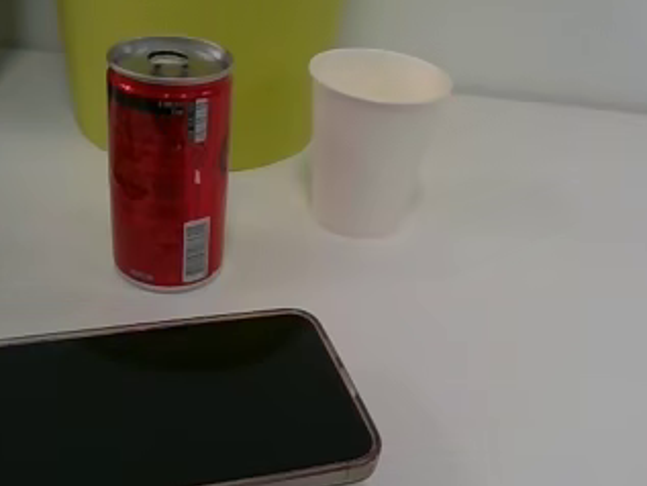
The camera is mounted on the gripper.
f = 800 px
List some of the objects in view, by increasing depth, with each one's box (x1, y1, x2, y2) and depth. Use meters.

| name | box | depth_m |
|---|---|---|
| red soda can | [106, 37, 233, 290] | 0.316 |
| white paper cup | [310, 49, 451, 237] | 0.375 |

